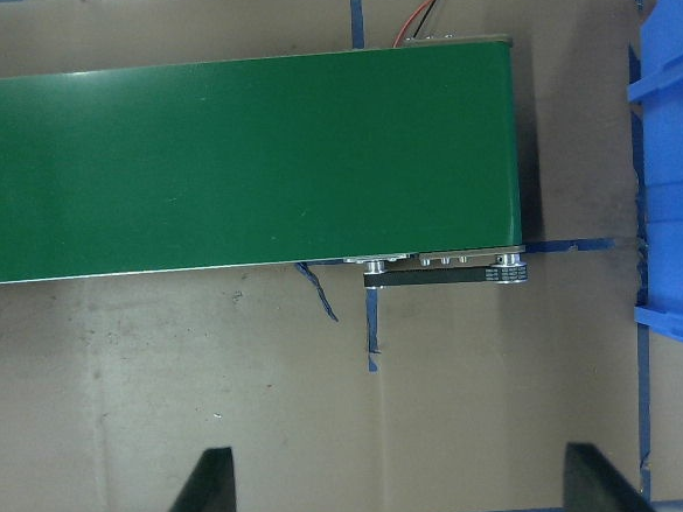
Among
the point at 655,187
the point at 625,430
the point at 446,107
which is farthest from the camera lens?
the point at 625,430

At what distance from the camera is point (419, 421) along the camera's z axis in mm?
480

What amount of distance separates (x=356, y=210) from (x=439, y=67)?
0.398 feet

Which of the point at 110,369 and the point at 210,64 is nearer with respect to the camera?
the point at 210,64

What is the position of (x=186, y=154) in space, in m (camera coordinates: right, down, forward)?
(-0.115, -0.075, 0.406)

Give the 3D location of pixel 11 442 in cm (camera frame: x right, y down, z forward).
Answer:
(-29.5, 16.7, 48.8)

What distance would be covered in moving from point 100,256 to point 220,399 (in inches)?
6.44

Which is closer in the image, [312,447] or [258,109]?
[258,109]

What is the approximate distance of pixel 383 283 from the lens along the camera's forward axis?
0.43 meters

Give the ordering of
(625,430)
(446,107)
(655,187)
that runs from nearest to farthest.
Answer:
(446,107)
(655,187)
(625,430)

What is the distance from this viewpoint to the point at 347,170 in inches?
15.87

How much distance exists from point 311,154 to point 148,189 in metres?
0.12

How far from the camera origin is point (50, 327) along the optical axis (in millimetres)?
483

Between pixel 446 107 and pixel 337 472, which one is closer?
pixel 446 107

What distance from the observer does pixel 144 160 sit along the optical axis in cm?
40.6

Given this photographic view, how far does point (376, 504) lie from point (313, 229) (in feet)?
0.86

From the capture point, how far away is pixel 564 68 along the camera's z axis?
0.47 metres

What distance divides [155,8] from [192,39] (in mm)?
40

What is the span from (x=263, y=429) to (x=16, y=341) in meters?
0.23

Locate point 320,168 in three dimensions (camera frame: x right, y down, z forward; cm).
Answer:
(-1.5, -6.5, 40.4)

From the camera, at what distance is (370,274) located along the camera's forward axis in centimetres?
42.8

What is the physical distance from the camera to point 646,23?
1.466 feet

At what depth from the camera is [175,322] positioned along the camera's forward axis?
481 millimetres
